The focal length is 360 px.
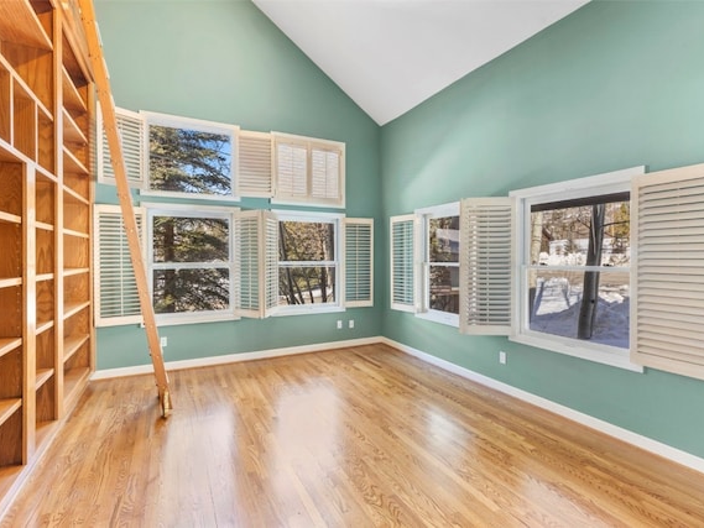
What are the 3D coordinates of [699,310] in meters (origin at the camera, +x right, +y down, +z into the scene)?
(2.16, 0.29, 2.24)

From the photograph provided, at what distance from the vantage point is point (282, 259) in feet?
16.6

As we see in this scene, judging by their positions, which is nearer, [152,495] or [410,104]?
[152,495]

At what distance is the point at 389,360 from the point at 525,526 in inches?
115

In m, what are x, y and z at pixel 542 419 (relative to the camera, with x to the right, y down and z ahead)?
(1.60, 1.31, 3.02)

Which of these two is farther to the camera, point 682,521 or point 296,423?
point 296,423

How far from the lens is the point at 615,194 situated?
2.82 meters

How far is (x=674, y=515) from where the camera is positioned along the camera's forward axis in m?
1.91

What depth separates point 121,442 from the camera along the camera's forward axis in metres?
2.66

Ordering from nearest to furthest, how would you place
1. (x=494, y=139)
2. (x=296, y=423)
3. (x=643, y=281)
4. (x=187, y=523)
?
1. (x=187, y=523)
2. (x=643, y=281)
3. (x=296, y=423)
4. (x=494, y=139)

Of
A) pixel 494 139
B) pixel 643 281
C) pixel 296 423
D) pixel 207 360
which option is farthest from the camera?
pixel 207 360

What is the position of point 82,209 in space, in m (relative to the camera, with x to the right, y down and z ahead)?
(-2.69, -0.54, 3.60)

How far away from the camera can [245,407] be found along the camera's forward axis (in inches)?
129

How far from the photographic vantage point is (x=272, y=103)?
15.9 ft

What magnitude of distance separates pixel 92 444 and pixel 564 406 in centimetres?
373

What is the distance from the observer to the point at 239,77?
4.66 m

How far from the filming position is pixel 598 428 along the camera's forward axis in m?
2.81

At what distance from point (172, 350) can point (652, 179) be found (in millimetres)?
4861

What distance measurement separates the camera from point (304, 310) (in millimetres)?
5122

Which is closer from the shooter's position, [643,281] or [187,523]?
[187,523]

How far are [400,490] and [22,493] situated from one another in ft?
7.15

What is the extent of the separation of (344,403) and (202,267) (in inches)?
99.0

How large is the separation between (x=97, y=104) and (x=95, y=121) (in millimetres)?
204
